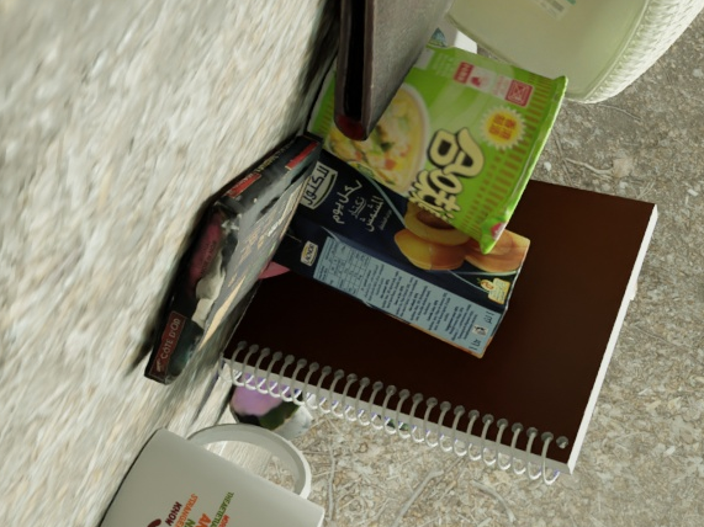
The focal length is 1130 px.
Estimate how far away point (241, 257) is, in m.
0.47
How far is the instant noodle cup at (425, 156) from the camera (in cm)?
57.2
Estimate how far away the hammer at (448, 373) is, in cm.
79.3
